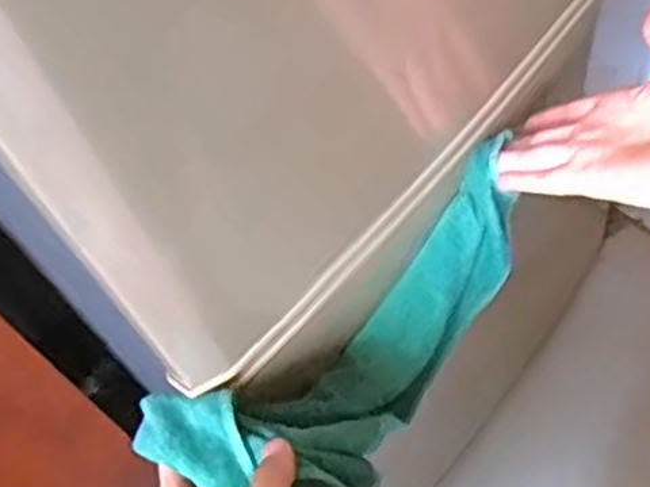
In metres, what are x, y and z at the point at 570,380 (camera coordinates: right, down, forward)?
(0.304, 0.170, 1.035)

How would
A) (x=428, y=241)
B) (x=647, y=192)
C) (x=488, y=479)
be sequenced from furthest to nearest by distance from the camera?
(x=488, y=479), (x=428, y=241), (x=647, y=192)

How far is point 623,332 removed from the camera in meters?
1.037

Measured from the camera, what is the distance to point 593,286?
41.23 inches

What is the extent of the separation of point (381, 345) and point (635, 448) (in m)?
0.611

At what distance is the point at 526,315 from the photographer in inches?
41.23

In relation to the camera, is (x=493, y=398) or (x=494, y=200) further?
(x=493, y=398)

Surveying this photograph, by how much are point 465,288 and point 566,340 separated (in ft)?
1.757

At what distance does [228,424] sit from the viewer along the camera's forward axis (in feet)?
1.470

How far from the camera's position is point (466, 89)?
1.858ft

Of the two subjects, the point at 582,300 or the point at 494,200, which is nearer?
the point at 494,200

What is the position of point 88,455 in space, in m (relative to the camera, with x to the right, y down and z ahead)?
(-0.190, 0.172, 0.717)

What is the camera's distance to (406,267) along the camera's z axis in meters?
0.544

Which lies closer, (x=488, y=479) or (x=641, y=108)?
(x=641, y=108)

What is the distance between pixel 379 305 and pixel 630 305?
0.607 m

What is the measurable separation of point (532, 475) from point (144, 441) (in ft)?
2.188

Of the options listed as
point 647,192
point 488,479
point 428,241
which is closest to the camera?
point 647,192

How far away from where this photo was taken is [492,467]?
39.61 inches

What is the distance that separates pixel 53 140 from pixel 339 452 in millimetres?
245

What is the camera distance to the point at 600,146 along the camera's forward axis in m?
0.477

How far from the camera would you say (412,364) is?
1.780 feet

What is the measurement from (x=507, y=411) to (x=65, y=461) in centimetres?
53.5

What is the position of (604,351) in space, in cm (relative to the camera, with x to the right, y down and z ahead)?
(34.8, 13.4, 103.9)
